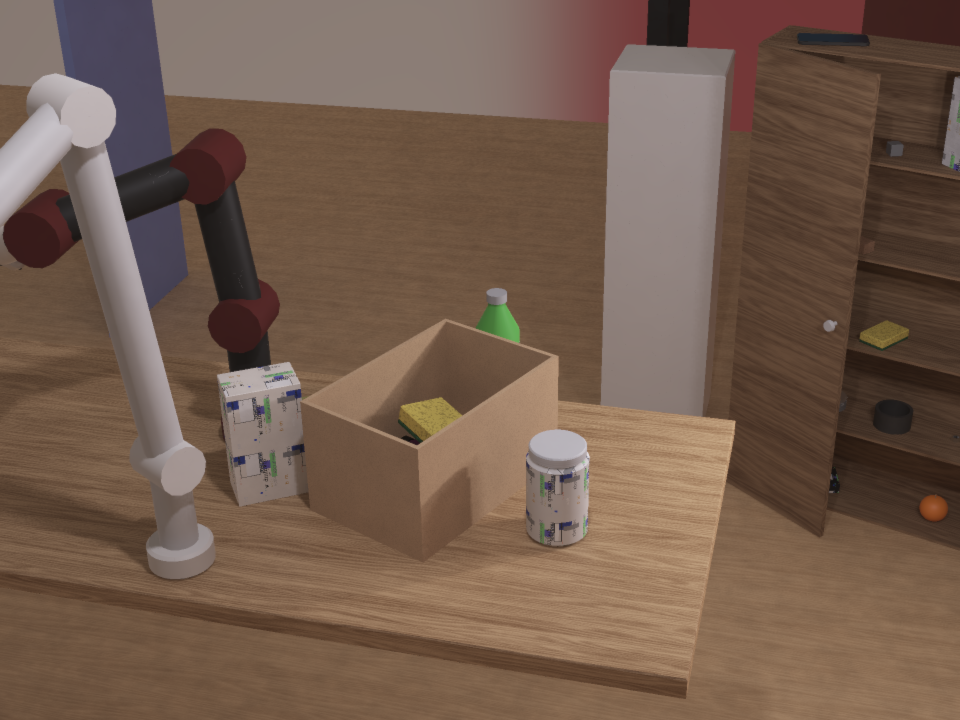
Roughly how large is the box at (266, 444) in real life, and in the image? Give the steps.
True span ≈ 18.5 cm
Edge pixels: (257, 368), (273, 499)
Apparent span = √((273 − 257)² + (499 − 368)²) = 132 px
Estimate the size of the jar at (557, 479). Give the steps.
True span ≈ 15.0 cm
Edge pixels: (557, 430), (557, 546)
Apparent span = 546 − 430 = 116 px
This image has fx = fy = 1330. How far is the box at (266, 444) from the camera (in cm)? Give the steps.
Depth = focal length × true span / apparent span = 1330 × 18.5 / 132 = 186.4 cm
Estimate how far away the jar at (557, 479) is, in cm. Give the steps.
Depth = focal length × true span / apparent span = 1330 × 15.0 / 116 = 172.0 cm
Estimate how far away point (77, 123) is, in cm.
136.7
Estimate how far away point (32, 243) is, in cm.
171.6
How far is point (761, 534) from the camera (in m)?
3.349
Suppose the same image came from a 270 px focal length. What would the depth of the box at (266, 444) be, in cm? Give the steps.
Depth = focal length × true span / apparent span = 270 × 18.5 / 132 = 37.8 cm
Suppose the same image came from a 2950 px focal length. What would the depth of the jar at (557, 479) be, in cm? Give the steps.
Depth = focal length × true span / apparent span = 2950 × 15.0 / 116 = 381.5 cm
